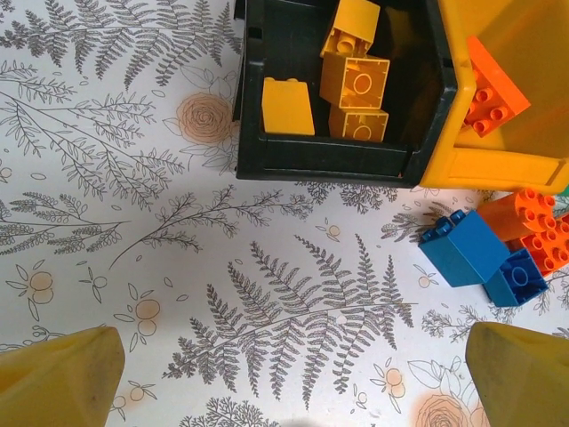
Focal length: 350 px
Report the distance the red-orange lego seen at (489, 89) lies ahead of the fingertips along the gripper's heading. I need it in millimeters. A rough figure will do. Answer in a sentence.
Answer:
In the gripper's forward direction, the gap from the tips to the red-orange lego seen at (489, 89) measures 177 millimeters.
Report the distance the yellow-orange bin seen at (498, 165) lies ahead of the fingertips along the gripper's heading. I need it in millimeters. A rough figure will do. Answer in a sentence.
Answer:
In the gripper's forward direction, the gap from the tips to the yellow-orange bin seen at (498, 165) measures 156 millimeters.
Report the distance the black bin seen at (321, 165) lies ahead of the fingertips along the gripper's heading. I need it in millimeters. A rough figure will do. Answer in a sentence.
Answer:
In the gripper's forward direction, the gap from the tips to the black bin seen at (321, 165) measures 133 millimeters.
